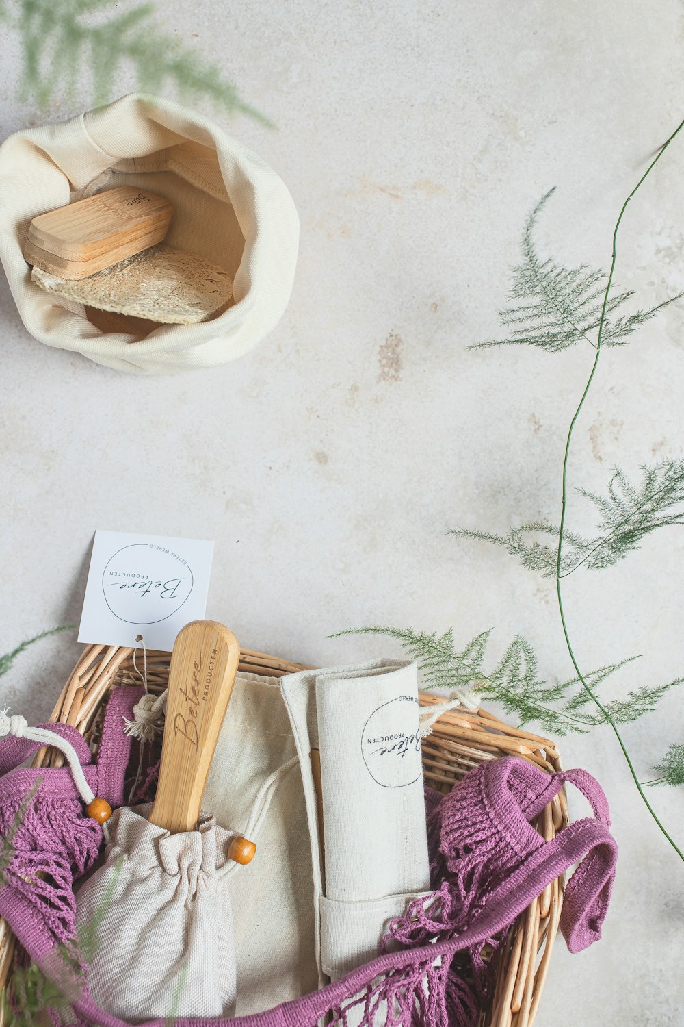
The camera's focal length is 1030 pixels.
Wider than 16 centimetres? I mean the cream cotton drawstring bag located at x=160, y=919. No
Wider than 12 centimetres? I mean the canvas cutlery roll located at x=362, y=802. No
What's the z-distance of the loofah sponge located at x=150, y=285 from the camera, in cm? 67.3 centimetres
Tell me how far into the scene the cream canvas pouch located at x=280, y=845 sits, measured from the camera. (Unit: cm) 69.6 centimetres
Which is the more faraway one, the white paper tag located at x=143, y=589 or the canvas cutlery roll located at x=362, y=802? The white paper tag
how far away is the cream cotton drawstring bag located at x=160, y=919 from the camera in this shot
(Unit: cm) 64.2 centimetres
